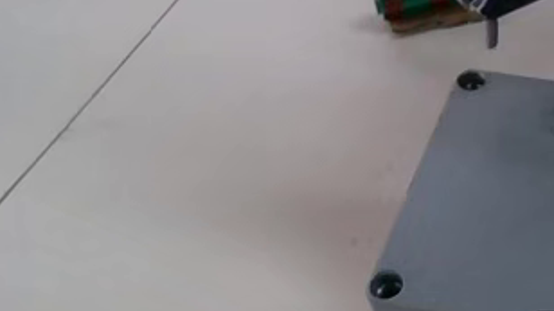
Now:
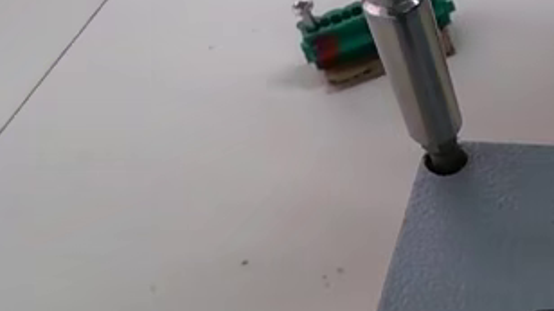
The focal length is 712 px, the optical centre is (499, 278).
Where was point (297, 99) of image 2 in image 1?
[366, 41]
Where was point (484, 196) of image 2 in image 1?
[489, 105]
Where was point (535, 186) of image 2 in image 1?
[522, 102]
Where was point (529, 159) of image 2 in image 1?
[521, 85]
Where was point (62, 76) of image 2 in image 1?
[188, 5]
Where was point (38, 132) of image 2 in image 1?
[169, 45]
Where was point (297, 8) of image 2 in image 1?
out of view
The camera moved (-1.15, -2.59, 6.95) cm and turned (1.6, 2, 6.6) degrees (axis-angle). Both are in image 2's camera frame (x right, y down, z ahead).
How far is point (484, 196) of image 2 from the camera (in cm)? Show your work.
Match in image 1: (489, 105)
Lens distortion: small
Corrected for the turn = (489, 105) rotated by (-1.6, -2, -6.6) degrees = (446, 129)
Disparity in y = 129 - 196 = -67 px
Pixels from centre = 129 - 278 = -149 px
Depth = (focal length * move down - pixels from centre * move ahead) / disparity = (712 * (-2.59) - (-149) * 6.95) / (-67) = (-1844.08 - (-1035.55)) / (-67) = -808.53 / (-67) = 12.1 cm
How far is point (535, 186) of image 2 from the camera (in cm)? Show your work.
Match in image 1: (522, 102)
Lens distortion: small
Corrected for the turn = (522, 102) rotated by (-1.6, -2, -6.6) degrees = (478, 123)
Disparity in y = 123 - 186 = -63 px
Pixels from centre = 123 - 278 = -155 px
Depth = (focal length * move down - pixels from centre * move ahead) / disparity = (712 * (-2.59) - (-155) * 6.95) / (-63) = (-1844.08 - (-1077.25)) / (-63) = -766.83 / (-63) = 12.2 cm
